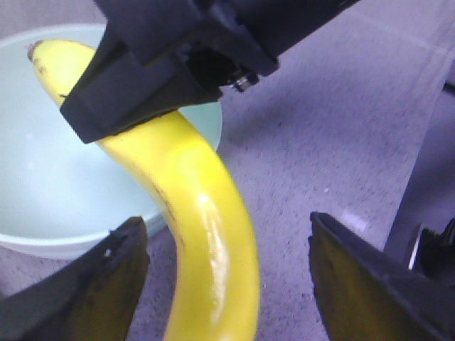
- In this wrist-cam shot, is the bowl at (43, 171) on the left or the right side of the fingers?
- left
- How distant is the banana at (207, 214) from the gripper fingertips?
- 1.4 inches
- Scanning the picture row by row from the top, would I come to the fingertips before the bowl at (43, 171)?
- no
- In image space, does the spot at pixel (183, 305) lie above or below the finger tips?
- below
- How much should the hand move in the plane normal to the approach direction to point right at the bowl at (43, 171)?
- 6.0 inches left and 1.7 inches down
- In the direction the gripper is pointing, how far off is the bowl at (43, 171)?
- 6.9 inches
